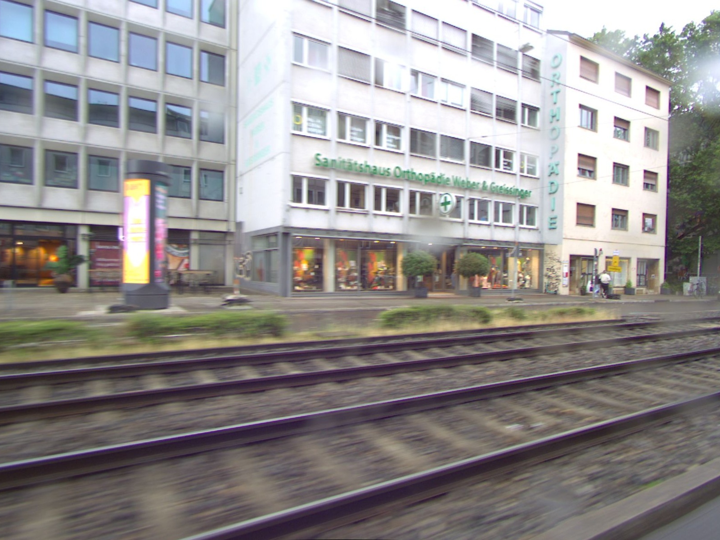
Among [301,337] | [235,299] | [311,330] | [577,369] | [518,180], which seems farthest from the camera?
[518,180]

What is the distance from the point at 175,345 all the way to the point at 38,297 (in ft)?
40.4

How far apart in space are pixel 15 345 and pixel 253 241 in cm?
2254

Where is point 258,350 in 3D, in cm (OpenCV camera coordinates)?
(-181, 139, 784)

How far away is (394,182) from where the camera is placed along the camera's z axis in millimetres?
24354

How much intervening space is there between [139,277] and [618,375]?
13.5 meters

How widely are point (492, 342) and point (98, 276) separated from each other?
20.0 meters

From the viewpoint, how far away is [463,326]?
10649 mm

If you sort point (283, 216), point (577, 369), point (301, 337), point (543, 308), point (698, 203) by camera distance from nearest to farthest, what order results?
point (577, 369) < point (301, 337) < point (543, 308) < point (283, 216) < point (698, 203)

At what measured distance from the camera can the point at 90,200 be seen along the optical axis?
22609 millimetres

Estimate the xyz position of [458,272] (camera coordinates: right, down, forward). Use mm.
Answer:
(5937, 159, 27139)

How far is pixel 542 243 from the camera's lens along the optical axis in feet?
102

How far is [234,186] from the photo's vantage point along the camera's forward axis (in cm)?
2677

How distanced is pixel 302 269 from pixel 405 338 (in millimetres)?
12992

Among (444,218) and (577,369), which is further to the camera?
(444,218)

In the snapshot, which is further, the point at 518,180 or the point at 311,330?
the point at 518,180

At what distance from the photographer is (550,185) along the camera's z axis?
30506 millimetres

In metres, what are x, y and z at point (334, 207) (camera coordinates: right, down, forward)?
(-1.30, -3.02, 22.41)

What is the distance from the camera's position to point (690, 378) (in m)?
6.87

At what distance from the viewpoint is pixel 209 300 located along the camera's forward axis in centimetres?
1690

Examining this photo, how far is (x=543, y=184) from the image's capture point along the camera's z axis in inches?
1219

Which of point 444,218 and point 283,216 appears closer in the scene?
point 283,216

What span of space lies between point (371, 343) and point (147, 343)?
391cm
